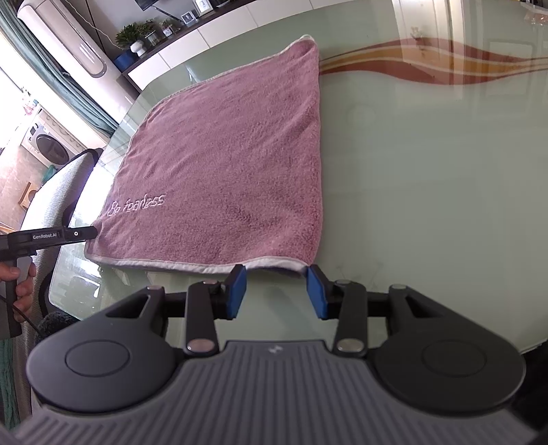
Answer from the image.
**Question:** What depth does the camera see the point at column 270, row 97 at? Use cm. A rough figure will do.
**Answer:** 28 cm

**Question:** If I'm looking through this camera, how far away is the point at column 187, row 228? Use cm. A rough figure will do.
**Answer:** 23 cm

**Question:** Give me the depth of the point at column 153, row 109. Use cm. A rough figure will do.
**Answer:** 43 cm

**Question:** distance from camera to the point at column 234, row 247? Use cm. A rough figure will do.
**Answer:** 20 cm

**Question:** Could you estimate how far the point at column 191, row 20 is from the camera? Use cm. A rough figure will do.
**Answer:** 146 cm

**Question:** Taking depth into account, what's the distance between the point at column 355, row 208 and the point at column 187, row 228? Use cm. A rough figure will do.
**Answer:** 15 cm

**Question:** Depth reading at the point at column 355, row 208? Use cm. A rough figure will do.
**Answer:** 18 cm

